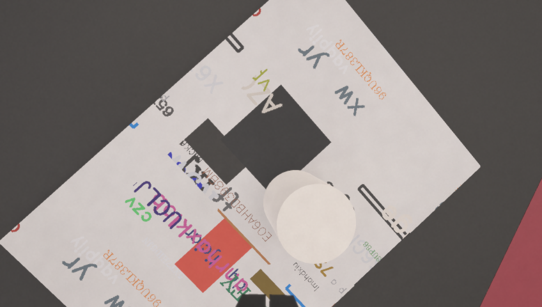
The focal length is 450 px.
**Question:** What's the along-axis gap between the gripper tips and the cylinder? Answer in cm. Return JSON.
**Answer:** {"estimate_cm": 9.4}

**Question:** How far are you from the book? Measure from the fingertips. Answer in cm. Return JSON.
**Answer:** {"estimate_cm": 14.4}

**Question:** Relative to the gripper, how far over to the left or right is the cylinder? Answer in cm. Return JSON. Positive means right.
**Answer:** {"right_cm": 1.6}

